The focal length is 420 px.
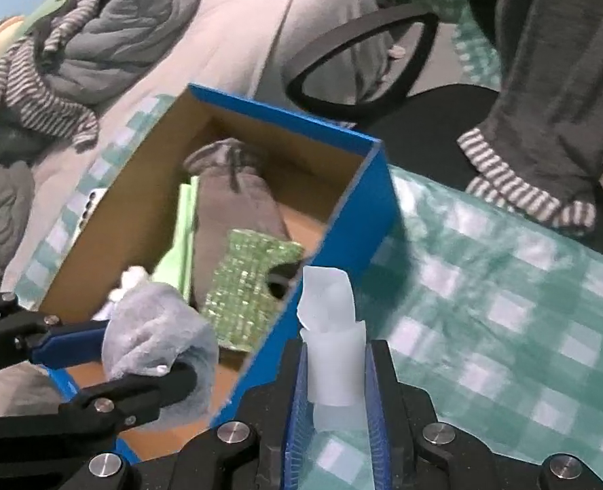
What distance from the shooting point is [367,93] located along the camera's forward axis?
1353 millimetres

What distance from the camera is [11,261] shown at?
989 mm

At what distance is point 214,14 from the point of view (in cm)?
108.4

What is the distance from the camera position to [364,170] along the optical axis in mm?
282

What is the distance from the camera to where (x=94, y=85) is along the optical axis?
101.3 centimetres

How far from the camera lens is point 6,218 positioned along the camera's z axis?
98.5cm

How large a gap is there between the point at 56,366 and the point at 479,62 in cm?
151.3

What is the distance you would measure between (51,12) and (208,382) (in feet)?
5.017

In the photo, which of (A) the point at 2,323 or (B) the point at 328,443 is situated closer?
(A) the point at 2,323

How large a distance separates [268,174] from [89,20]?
3.265 feet

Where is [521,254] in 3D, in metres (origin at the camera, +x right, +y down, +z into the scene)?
(0.192, 0.008, 0.330)

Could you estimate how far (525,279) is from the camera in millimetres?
321

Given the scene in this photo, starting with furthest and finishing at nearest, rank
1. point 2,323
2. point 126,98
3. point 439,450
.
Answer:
point 126,98 → point 2,323 → point 439,450

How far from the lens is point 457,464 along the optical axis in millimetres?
66

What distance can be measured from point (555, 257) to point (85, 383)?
44.3 cm

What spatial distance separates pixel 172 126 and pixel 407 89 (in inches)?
19.22

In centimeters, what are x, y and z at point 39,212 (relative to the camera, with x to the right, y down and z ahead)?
(-74.8, -9.2, 102.0)

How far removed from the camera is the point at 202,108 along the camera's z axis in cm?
42.3

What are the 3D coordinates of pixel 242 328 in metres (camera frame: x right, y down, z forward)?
(-0.050, 0.071, 0.348)

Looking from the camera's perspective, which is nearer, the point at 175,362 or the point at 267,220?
the point at 175,362

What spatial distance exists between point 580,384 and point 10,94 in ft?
4.476

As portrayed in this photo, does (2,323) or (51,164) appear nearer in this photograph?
(2,323)

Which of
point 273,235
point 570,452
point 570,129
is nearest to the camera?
point 570,452
